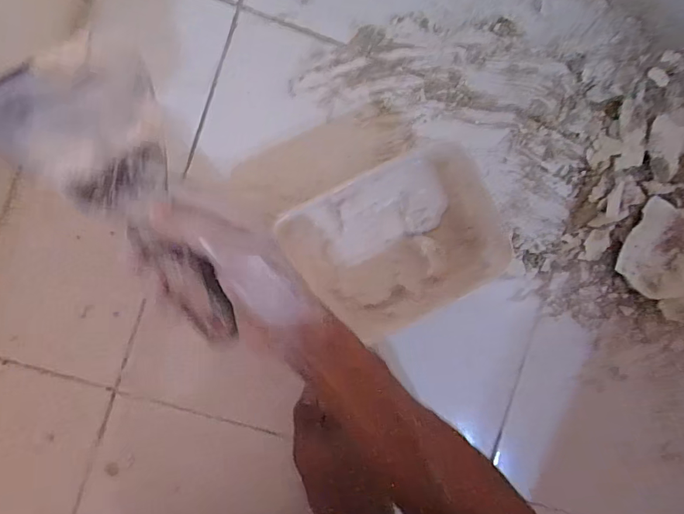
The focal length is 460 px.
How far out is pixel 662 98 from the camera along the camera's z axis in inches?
20.60

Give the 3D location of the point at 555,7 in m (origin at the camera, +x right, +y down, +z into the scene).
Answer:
(0.231, -0.269, 0.500)

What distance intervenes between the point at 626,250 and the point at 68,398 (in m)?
0.607

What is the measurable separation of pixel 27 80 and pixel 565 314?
0.521m

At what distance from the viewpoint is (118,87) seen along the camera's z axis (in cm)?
26.5

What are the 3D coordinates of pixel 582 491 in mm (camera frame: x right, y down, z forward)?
(272, 265, 522)

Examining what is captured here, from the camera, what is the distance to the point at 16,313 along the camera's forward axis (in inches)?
17.53

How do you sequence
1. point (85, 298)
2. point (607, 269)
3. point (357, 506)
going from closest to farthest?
point (357, 506) → point (85, 298) → point (607, 269)

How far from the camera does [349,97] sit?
473mm

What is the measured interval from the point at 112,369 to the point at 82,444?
0.083m

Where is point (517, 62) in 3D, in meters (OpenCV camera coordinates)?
(0.190, -0.210, 0.499)

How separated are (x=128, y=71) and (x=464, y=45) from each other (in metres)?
0.359

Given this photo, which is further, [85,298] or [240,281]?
[85,298]

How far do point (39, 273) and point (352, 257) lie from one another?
0.987 feet

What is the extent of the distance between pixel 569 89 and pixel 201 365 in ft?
1.619

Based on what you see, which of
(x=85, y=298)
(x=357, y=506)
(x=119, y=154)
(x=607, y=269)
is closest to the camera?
(x=119, y=154)

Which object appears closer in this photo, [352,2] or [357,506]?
[357,506]

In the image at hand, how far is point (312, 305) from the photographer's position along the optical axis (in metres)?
0.299

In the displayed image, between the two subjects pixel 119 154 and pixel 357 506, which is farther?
pixel 357 506

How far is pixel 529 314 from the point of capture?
1.698 ft

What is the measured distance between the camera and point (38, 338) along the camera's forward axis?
451 millimetres

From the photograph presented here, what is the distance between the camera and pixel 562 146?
1.661ft

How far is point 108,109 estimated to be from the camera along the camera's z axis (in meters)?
0.268
